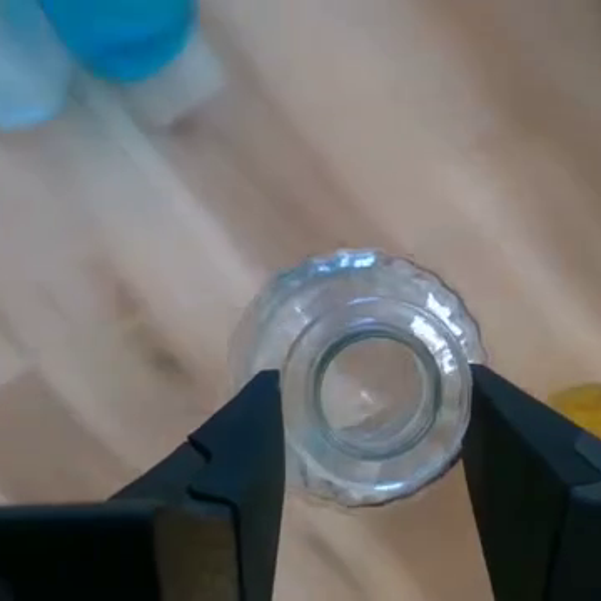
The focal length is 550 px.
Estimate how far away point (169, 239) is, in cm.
22.2
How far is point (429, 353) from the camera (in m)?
0.110
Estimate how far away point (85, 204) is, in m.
0.219
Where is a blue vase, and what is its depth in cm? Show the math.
Location: (124, 34)
Endpoints: (62, 40), (186, 40)
Span in the image = 186 - 62 = 124 px
Physical span: about 4.6 cm
Depth = focal length * physical span / span in the image = 550 * 4.6 / 124 = 20.4 cm
